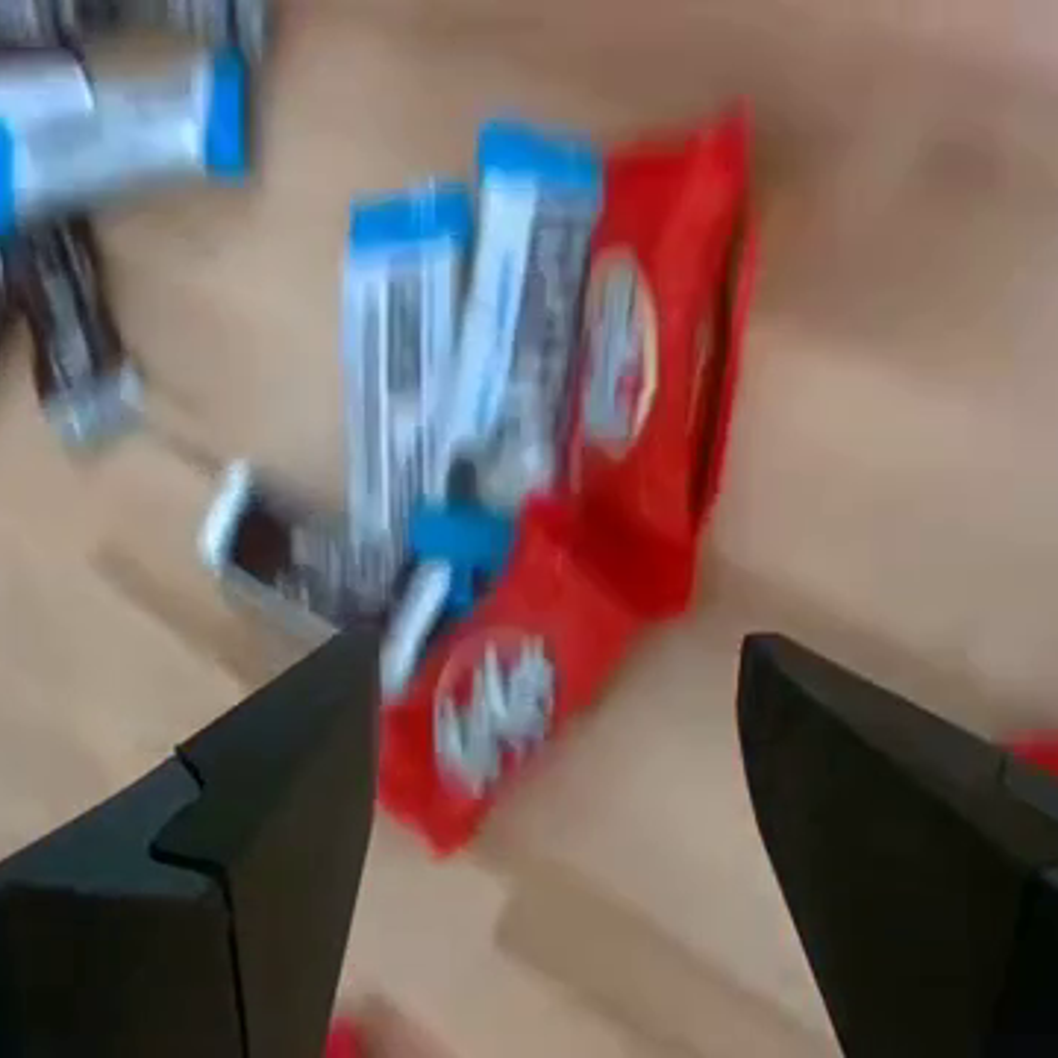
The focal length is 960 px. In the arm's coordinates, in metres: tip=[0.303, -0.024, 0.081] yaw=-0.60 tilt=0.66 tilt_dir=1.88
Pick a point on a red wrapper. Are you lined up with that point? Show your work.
Red wrapper: at (518, 665)
Going straight down, the gripper lands at: (785, 631)
Error right in the image: about -0.047 m
Error up in the image: about -0.008 m
Image right, in the arm's axes = (cos(yaw), sin(yaw)) = (cos(-0.60), sin(-0.60)) = (0.825, -0.565)
Image up, in the arm's axes = (-sin(yaw), cos(yaw)) = (0.565, 0.825)
Move = error right * image right + error up * image up = -0.047 * (0.825, -0.565) + (-0.008) * (0.565, 0.825) = (-0.043, 0.020) m
Target = tip + move = (0.303, -0.024) + (-0.043, 0.020) = (0.260, -0.004) m
Distance to move = sqrt((-0.043)^2 + 0.020^2) = 0.047 m
Lined up (within 0.02 m)? 0.047 >= 0.02, so no
